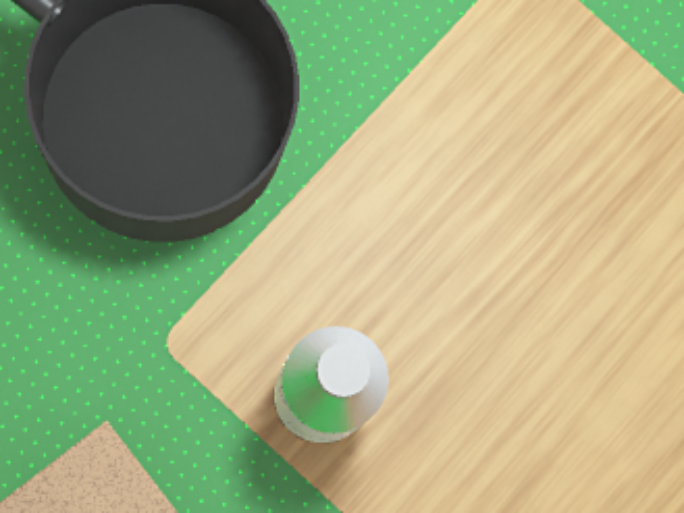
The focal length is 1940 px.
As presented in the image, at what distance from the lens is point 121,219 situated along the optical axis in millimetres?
1197

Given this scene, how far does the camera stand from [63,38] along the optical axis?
49.57 inches

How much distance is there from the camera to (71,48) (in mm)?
1286

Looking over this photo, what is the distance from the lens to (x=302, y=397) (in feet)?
3.710

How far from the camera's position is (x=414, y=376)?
1.274 m

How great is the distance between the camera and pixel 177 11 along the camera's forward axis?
1.296 metres

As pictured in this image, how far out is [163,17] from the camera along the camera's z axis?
129.5 centimetres
